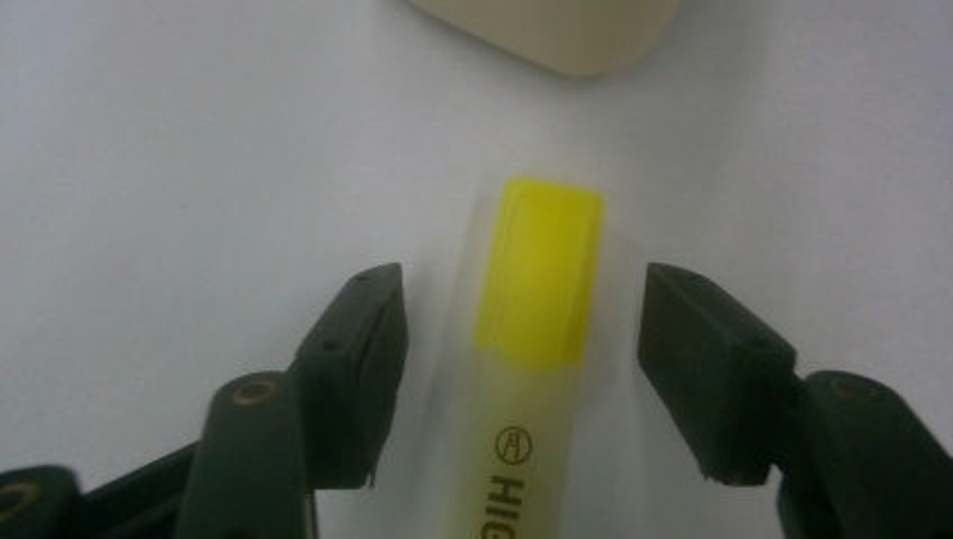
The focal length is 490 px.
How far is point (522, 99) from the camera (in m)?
0.129
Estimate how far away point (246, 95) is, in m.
0.127
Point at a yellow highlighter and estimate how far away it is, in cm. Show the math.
Location: (511, 450)
Edge pixels: (472, 356), (579, 373)
Size in the image = sqrt((579 - 472)^2 + (373 - 356)^2) = 108 px
Actual size: about 2.4 cm
Depth = focal length * actual size / size in the image = 490 * 2.4 / 108 = 10.9 cm
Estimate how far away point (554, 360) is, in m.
0.105
